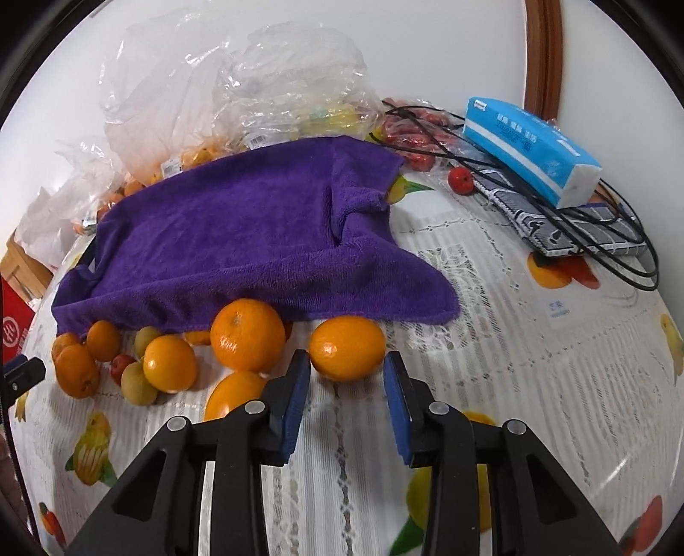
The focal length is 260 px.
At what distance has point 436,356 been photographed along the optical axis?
131mm

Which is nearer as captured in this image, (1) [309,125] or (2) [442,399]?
(2) [442,399]

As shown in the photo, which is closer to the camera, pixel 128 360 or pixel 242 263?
pixel 128 360

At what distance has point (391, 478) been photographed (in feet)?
0.312

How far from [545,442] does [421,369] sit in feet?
0.271

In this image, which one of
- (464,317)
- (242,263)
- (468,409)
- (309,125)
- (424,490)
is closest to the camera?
(424,490)

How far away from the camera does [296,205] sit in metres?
0.224

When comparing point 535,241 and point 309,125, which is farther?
point 309,125

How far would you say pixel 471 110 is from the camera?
22.7 cm

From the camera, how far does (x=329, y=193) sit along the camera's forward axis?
0.220 meters

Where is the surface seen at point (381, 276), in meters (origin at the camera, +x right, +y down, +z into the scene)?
(0.018, -0.007, 0.136)

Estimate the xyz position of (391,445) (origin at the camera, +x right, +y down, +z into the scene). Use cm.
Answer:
(2.1, 7.1, 10.6)

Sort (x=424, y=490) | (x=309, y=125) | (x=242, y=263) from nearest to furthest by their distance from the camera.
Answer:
(x=424, y=490), (x=242, y=263), (x=309, y=125)

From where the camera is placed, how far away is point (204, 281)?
0.133 meters

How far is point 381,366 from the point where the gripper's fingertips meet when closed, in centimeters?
1.7

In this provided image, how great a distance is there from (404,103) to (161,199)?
367 millimetres

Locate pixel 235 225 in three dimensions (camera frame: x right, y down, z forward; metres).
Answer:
(-0.101, -0.060, 0.220)

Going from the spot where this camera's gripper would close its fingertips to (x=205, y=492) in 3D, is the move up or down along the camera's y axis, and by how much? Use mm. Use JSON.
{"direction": "down", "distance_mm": 66}

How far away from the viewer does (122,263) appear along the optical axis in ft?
0.708

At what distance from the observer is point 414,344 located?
0.449 ft

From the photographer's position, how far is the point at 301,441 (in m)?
0.111

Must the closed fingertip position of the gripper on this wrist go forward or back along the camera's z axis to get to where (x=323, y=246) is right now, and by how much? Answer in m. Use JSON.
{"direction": "forward", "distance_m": 0.049}

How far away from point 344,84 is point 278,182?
127mm

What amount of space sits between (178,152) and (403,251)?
37.6cm

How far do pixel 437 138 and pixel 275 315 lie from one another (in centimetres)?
25.5

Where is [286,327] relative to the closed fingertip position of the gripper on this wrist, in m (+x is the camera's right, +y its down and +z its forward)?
(-0.036, -0.015, 0.022)

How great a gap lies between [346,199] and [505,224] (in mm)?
136
